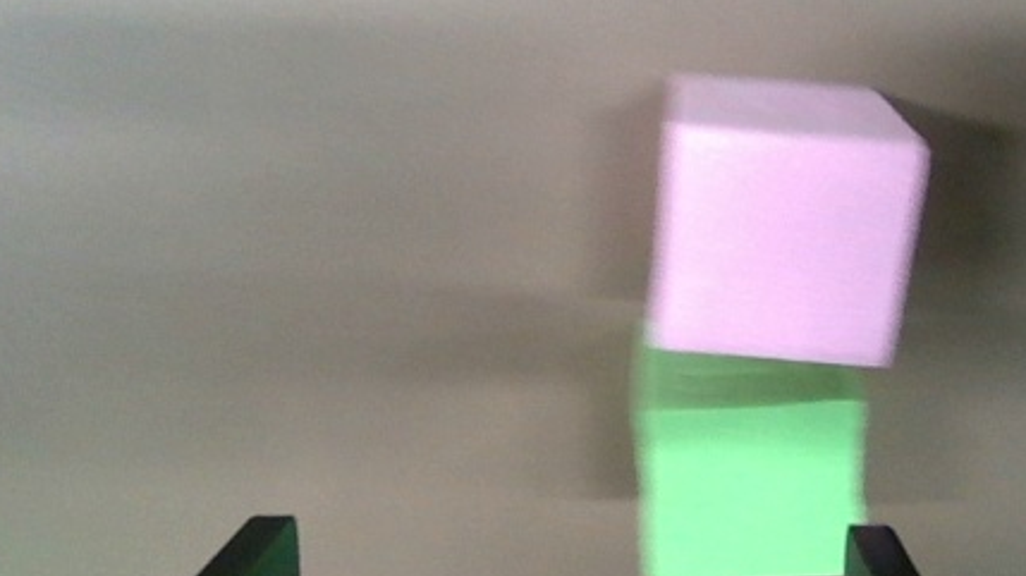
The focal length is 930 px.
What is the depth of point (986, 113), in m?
0.270
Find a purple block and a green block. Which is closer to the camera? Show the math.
Purple block: pixel (792, 180), depth ~ 21.3 cm
Green block: pixel (749, 443), depth ~ 23.9 cm
Comparison: 21.3 < 23.9
Answer: purple block
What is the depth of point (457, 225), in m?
0.291
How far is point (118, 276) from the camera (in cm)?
30.4
